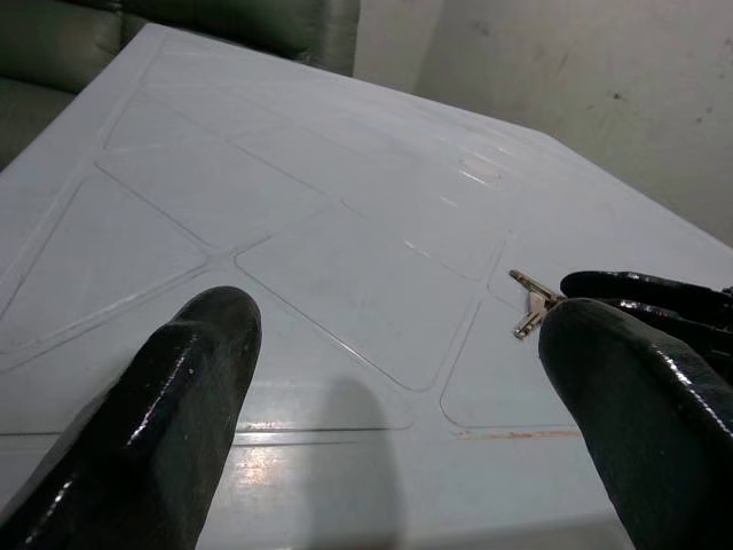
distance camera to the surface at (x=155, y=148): 11.7 in.
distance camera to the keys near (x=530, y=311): 10.2 in.
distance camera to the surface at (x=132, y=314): 6.4 in.
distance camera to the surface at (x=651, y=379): 2.7 in.
